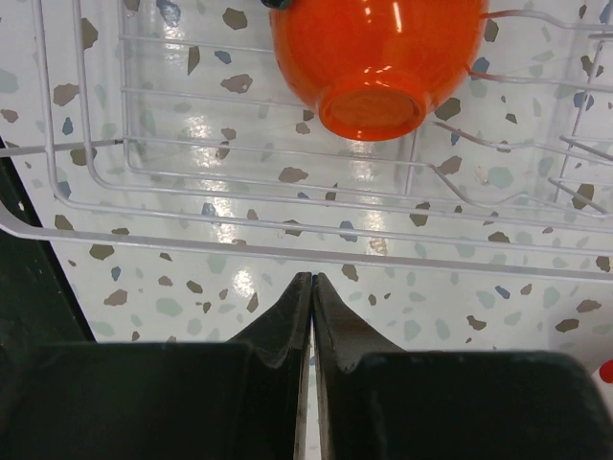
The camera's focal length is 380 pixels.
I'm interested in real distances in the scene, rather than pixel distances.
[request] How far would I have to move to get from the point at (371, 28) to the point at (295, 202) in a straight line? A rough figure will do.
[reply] around 15 centimetres
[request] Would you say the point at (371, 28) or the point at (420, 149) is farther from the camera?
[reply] the point at (420, 149)
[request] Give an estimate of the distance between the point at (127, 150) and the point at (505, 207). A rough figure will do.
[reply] around 28 centimetres
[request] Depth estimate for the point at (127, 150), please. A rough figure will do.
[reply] around 26 centimetres
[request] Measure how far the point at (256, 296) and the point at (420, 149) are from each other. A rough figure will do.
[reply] around 17 centimetres
